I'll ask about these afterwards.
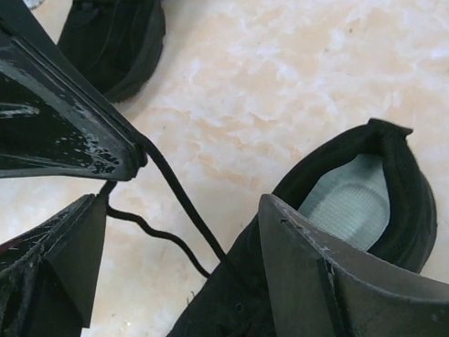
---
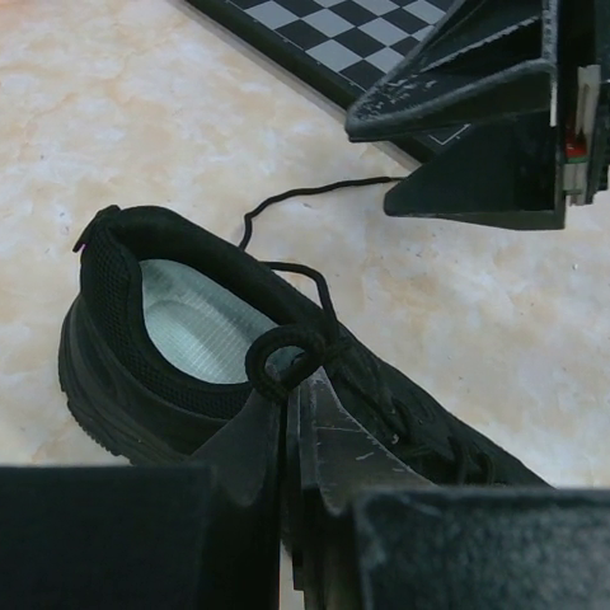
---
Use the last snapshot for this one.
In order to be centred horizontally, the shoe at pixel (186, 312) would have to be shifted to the right.
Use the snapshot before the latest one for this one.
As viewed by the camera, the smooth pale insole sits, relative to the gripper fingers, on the right.
